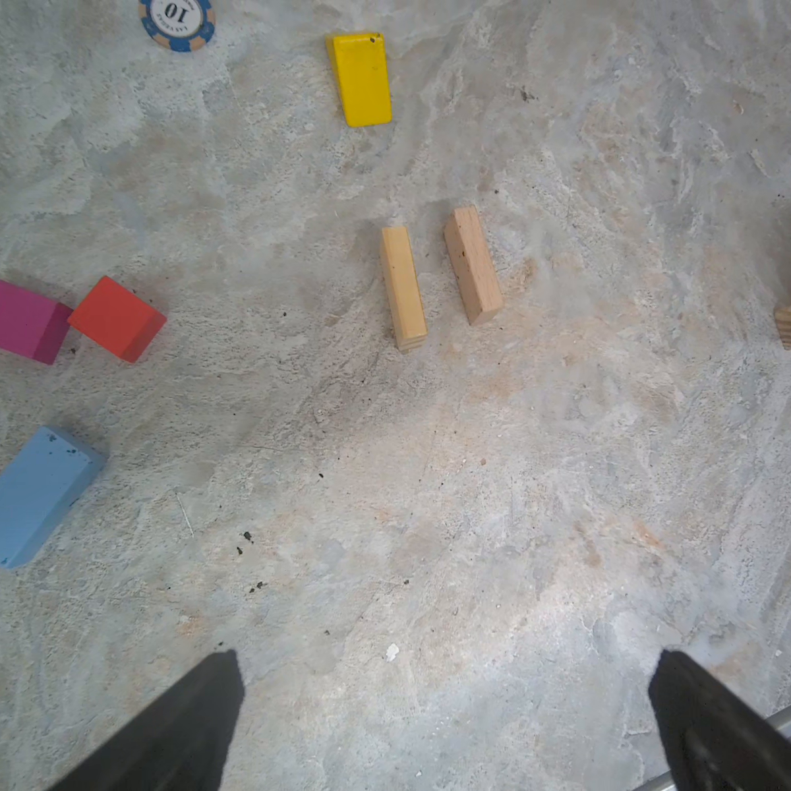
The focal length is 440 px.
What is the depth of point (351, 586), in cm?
25.7
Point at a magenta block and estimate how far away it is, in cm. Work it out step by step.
Location: (22, 322)
Opposite edges: (11, 351), (33, 293)
Span in the image = sqrt((33 - 11)**2 + (351 - 293)**2) = 62 px
True span ~ 2.9 cm
Depth = focal length * true span / span in the image = 440 * 2.9 / 62 = 20.6 cm
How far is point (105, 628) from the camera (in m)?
0.23
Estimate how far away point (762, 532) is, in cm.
31.7
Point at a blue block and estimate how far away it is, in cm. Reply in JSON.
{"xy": [9, 525], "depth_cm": 21.5}
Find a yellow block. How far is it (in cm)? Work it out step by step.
Location: (356, 51)
Opposite edges: (338, 82), (387, 76)
Span in the image = sqrt((387 - 338)**2 + (82 - 76)**2) = 49 px
True span ~ 3.0 cm
Depth = focal length * true span / span in the image = 440 * 3.0 / 49 = 26.9 cm
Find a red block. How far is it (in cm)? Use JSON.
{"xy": [115, 317], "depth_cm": 23.0}
